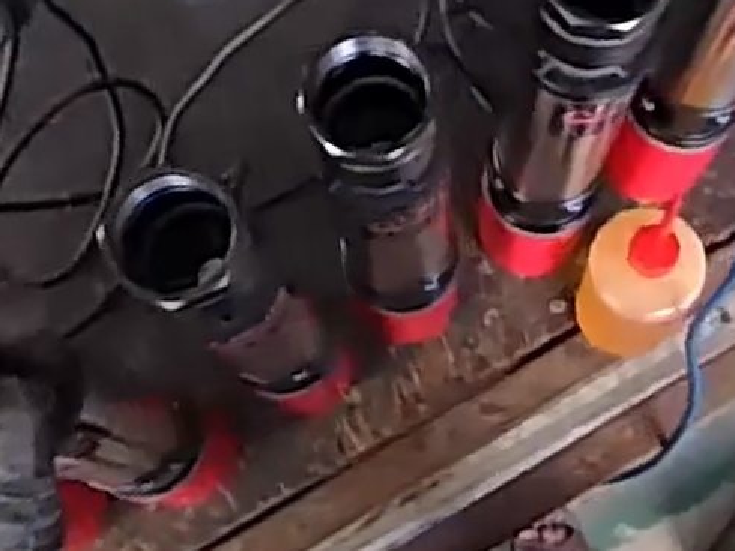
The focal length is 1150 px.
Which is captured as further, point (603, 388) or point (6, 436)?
point (603, 388)

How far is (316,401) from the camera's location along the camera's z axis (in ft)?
2.736

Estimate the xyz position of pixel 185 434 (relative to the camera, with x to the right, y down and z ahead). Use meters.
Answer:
(-0.113, 0.099, 0.718)

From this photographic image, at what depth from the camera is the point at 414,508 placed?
5.057 feet

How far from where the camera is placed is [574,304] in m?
0.860

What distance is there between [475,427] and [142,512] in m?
0.256

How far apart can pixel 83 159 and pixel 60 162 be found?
0.057ft

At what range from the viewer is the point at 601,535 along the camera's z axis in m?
1.605

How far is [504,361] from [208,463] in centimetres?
23.6

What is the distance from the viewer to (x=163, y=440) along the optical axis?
2.183ft

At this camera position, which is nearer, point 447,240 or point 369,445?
point 447,240

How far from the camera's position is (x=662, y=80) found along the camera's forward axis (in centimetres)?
69.5

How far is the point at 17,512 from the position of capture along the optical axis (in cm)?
39.3

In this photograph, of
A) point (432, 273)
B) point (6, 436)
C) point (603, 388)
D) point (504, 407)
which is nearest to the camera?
point (6, 436)

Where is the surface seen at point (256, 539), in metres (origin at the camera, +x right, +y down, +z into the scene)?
(-0.081, 0.194, 0.842)

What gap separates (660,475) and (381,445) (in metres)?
0.851

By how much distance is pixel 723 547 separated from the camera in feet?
5.291

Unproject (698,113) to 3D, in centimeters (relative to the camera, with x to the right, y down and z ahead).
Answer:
(20.6, -10.1, 70.8)

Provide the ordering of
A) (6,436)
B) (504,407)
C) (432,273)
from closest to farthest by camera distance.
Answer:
(6,436) → (432,273) → (504,407)

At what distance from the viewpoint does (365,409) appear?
0.860m

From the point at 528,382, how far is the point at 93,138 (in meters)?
0.378

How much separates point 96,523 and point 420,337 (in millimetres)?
278

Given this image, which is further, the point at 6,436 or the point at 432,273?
the point at 432,273
